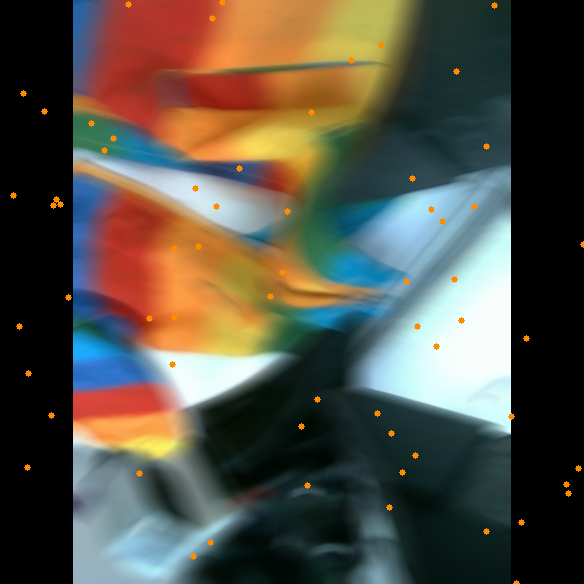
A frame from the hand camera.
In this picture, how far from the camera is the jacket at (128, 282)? ~33.3 cm
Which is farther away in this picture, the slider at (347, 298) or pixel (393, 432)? the slider at (347, 298)
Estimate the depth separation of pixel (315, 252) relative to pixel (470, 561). ~13.9 cm
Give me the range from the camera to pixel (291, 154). ~21.2 cm
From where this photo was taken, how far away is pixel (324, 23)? ~19.7 cm
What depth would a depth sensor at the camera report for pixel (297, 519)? ~36.8 cm
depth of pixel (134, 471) ~17.3 cm
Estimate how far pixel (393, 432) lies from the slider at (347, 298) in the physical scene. ~12.0 cm
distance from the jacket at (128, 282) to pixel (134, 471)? ~19.9 cm
